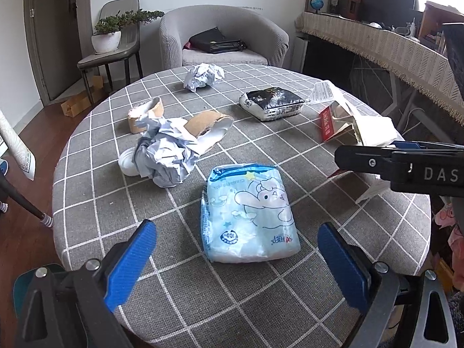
Input: Sorting the plant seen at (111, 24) and the blue-and-white tissue pack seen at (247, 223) by pixel x in ascending order, which comes first, the blue-and-white tissue pack or the plant?
Output: the plant
Input: False or true: from the camera, it is false that the blue-and-white tissue pack is right of the plant?
Output: false
Input: First claim: the blue-and-white tissue pack is closer to the camera than the plant. Second claim: the plant is closer to the camera than the blue-and-white tissue pack. Which should be accepted, the second claim or the first claim?
Output: the first claim
Input: Using a heat-style depth colormap where near is light and far is dark, would the blue-and-white tissue pack or the plant be the darker patch? Answer the plant or the blue-and-white tissue pack.
Output: the plant
